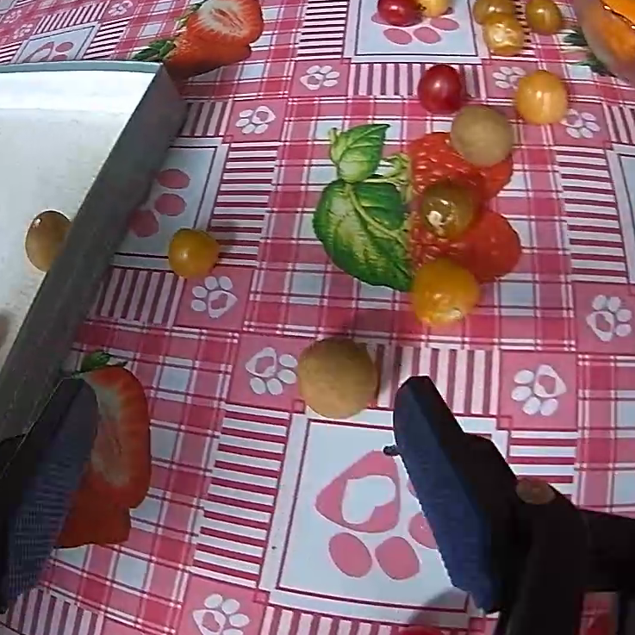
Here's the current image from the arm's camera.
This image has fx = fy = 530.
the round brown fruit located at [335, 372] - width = 2.7 centimetres
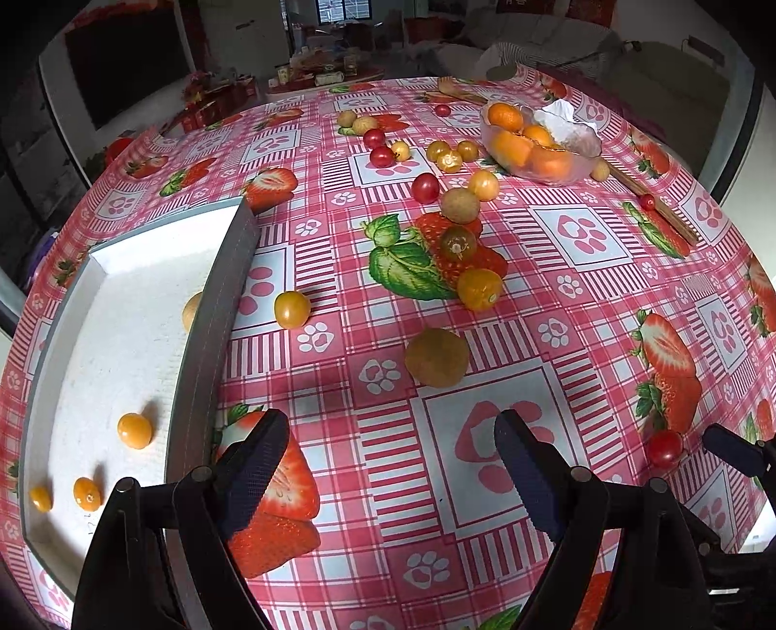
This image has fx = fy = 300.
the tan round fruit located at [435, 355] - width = 2.8 centimetres
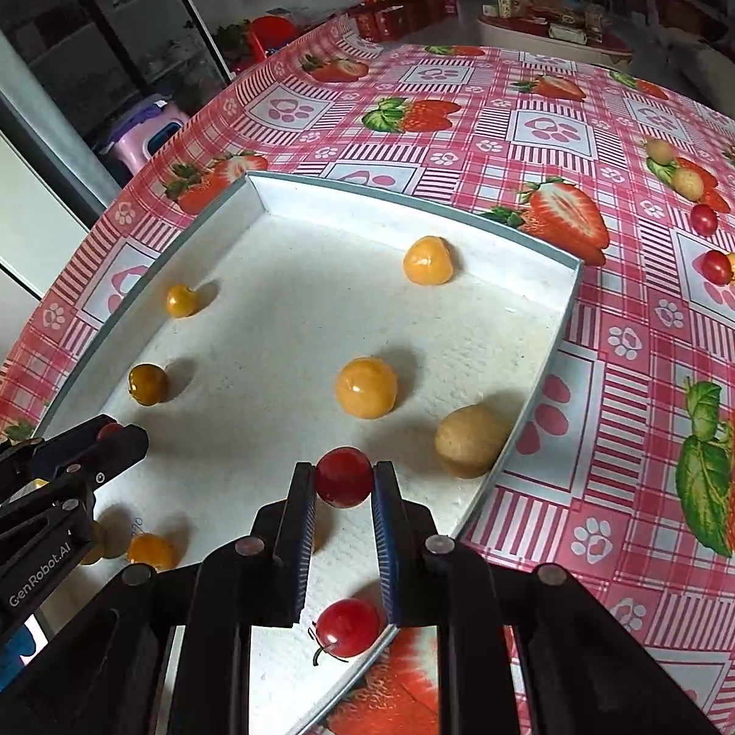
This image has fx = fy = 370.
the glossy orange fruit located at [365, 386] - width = 2.4 centimetres
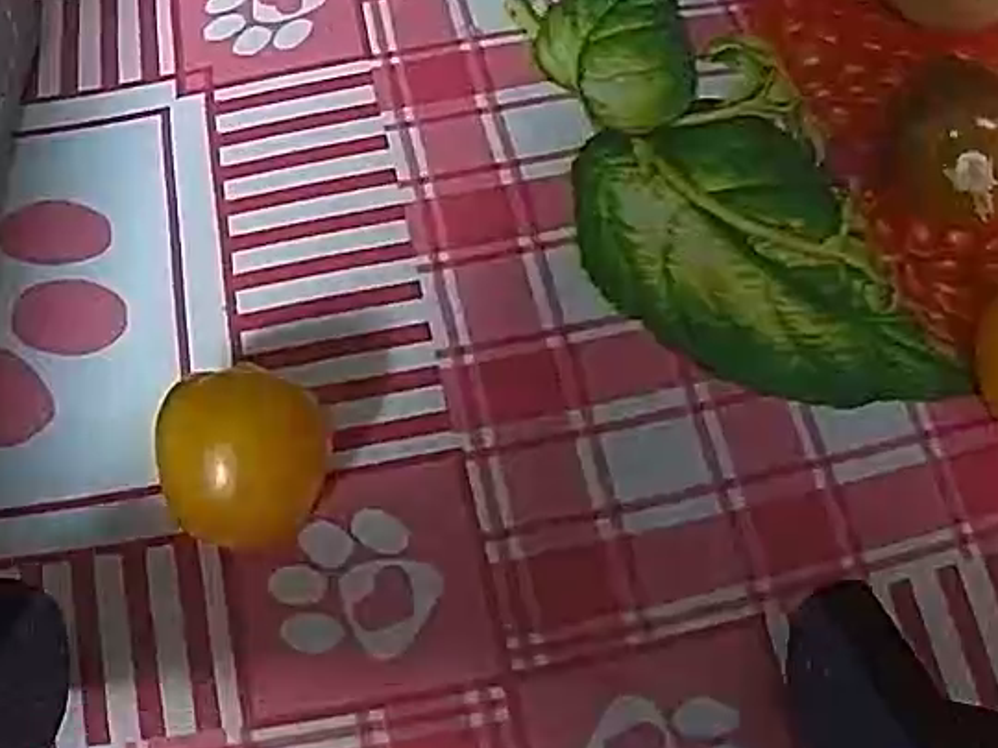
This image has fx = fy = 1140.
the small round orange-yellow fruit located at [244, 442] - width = 1.9 centimetres
